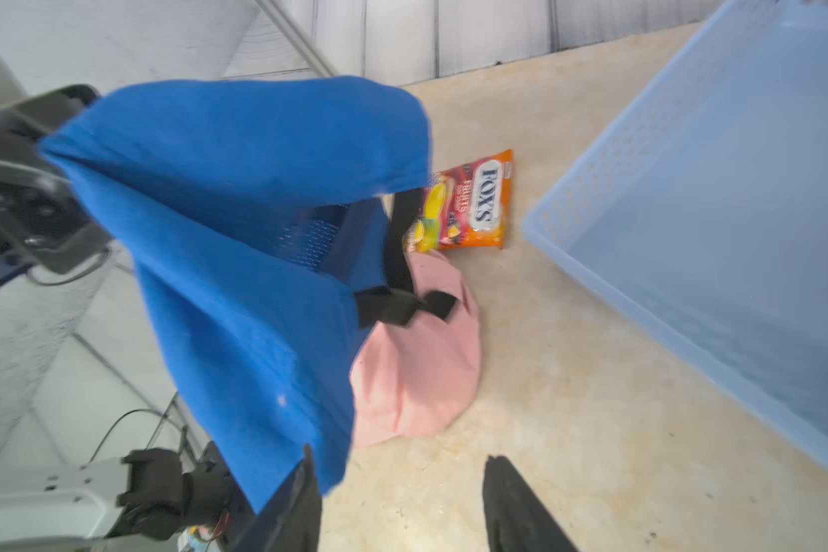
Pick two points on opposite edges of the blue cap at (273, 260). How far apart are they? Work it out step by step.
True span ≈ 12.1 cm
Opposite edges: (155, 329), (429, 172)
Span in the image = √((429 − 155)² + (329 − 172)²) = 316 px
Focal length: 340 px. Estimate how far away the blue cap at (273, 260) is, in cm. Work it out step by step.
Depth = focal length × true span ÷ span in the image = 340 × 12.1 ÷ 316 = 13.0 cm
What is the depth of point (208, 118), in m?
0.114
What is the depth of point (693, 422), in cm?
25.0
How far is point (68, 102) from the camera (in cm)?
15.5
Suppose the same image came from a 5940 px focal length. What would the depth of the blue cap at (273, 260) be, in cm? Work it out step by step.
Depth = focal length × true span ÷ span in the image = 5940 × 12.1 ÷ 316 = 227.4 cm
